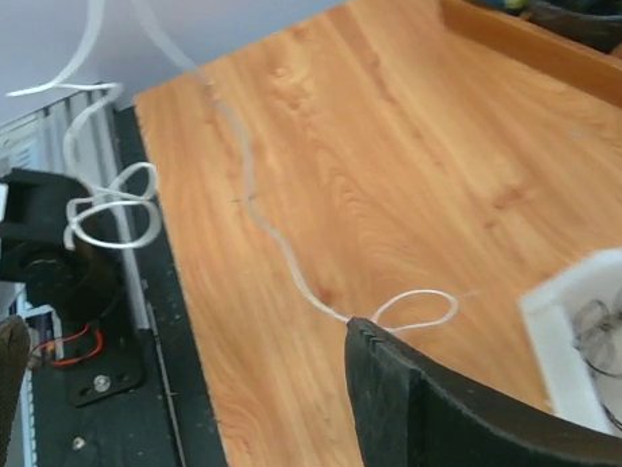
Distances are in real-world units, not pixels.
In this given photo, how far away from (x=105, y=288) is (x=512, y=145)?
14.49 inches

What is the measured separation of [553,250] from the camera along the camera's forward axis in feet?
1.551

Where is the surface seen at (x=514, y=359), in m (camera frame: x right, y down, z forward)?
(0.139, 0.089, 0.431)

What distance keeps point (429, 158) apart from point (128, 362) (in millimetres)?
318

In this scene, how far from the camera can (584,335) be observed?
16.29 inches

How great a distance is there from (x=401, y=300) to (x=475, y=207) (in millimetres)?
103

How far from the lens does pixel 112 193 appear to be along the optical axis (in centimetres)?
58.1

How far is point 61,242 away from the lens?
1.293 feet

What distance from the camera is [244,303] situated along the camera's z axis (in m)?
0.493

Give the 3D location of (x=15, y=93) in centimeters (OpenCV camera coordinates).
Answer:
(-35.8, -17.1, 66.1)

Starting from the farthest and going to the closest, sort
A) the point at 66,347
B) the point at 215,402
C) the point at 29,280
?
the point at 66,347
the point at 215,402
the point at 29,280

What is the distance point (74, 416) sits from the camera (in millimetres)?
455

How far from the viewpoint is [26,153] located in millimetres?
654

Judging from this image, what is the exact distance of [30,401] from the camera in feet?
1.544

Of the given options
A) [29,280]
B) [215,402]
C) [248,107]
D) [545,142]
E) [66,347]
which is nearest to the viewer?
[29,280]

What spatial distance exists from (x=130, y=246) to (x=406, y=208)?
25.4cm

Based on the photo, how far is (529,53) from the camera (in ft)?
1.844

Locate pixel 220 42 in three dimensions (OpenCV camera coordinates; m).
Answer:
(-0.113, -0.236, 0.718)

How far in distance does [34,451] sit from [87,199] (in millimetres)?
216

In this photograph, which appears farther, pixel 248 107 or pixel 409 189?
pixel 248 107

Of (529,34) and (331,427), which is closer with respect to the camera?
(331,427)

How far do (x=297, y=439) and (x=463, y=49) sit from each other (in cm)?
40.8
